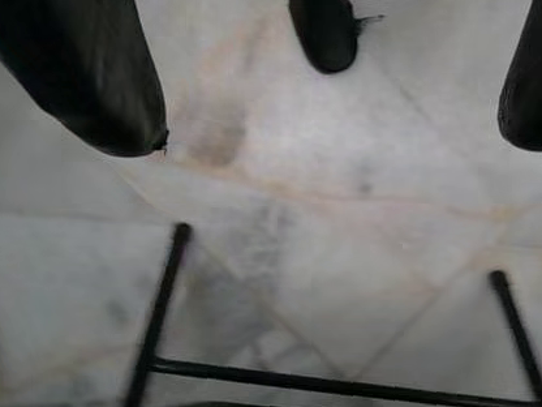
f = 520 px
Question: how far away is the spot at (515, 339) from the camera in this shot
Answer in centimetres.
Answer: 56.1

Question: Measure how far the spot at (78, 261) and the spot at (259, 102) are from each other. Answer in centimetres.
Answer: 29.2

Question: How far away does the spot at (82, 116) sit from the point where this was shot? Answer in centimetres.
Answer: 8.6

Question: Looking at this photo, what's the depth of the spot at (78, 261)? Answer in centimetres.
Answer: 64.9

